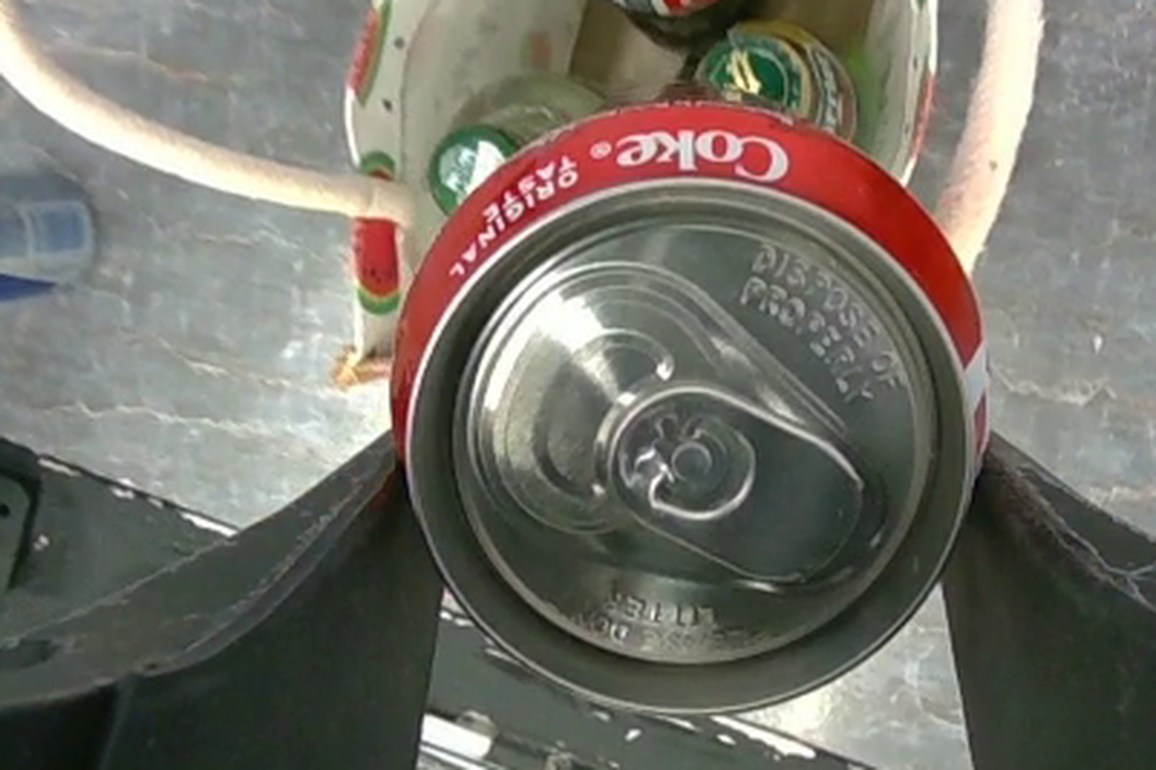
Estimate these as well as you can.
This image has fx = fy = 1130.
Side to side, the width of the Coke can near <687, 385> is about 6.3 cm.
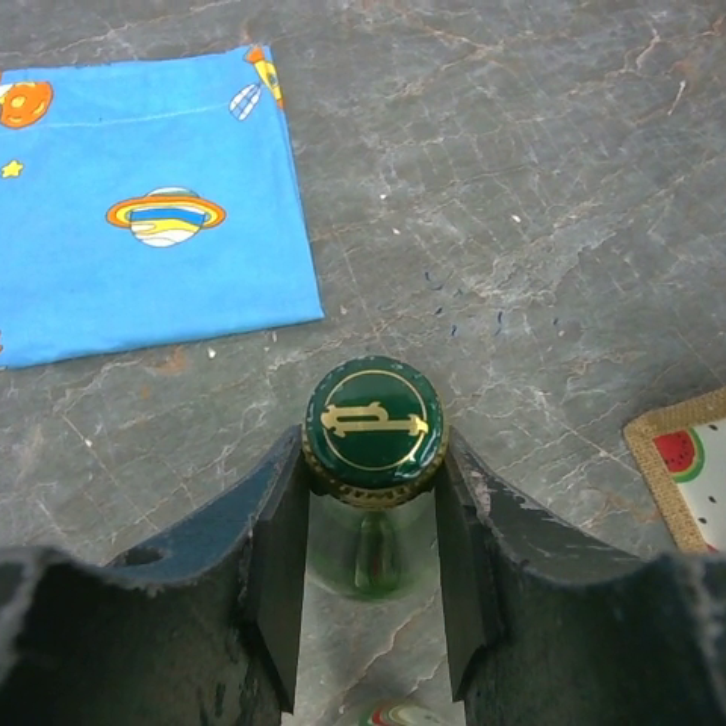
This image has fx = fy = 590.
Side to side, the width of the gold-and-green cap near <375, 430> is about 2.6 cm.
